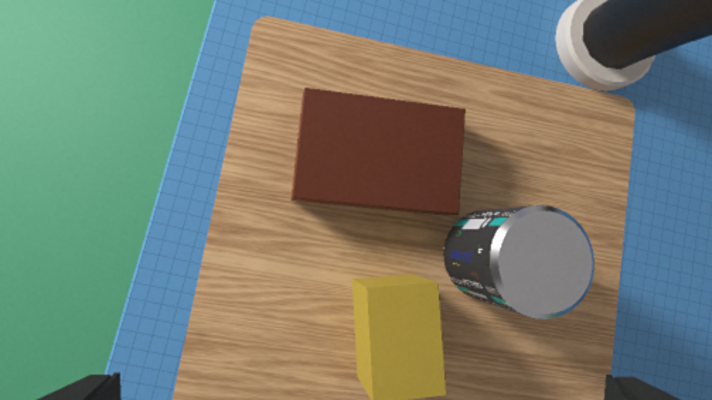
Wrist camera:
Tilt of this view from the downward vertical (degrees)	9
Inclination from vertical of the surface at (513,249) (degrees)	90
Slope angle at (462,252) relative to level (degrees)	90
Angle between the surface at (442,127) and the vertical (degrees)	90
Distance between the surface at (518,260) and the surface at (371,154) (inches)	5.3
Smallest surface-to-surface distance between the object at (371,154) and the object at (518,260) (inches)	0.4
